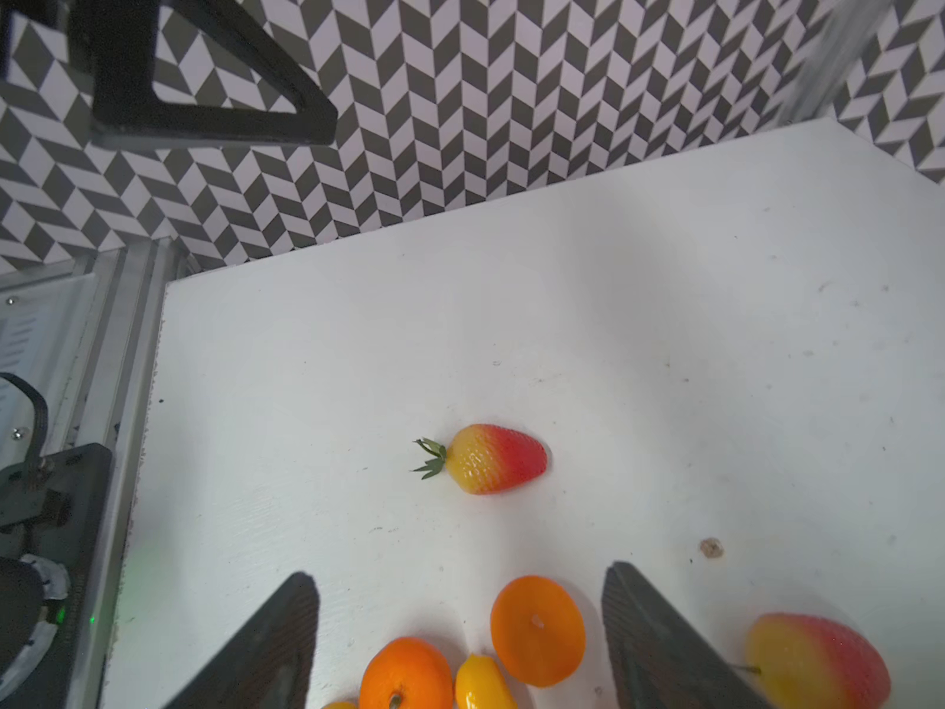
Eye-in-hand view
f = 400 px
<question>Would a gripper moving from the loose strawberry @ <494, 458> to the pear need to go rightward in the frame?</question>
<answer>yes</answer>
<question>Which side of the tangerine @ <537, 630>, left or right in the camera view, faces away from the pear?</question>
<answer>left</answer>
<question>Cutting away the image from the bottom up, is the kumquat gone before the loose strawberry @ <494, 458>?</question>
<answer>yes</answer>
